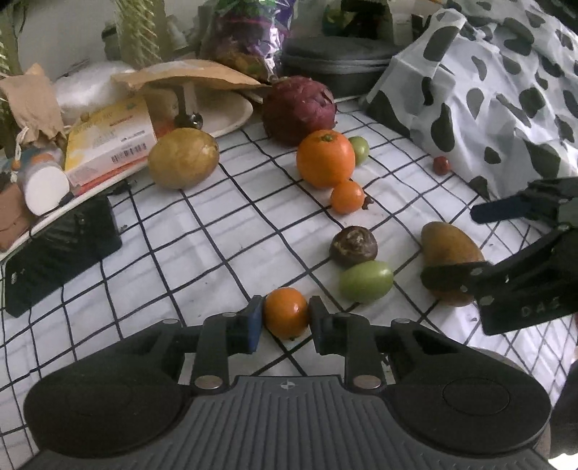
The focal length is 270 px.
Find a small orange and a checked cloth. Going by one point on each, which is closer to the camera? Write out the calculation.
Small orange: pixel (286, 313), depth ≈ 13.6 cm
Checked cloth: pixel (217, 253), depth ≈ 19.4 cm
Depths: 13.6 < 19.4
Closer to the camera: small orange
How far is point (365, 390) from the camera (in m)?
0.057
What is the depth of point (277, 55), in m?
0.293
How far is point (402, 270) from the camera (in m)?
0.191
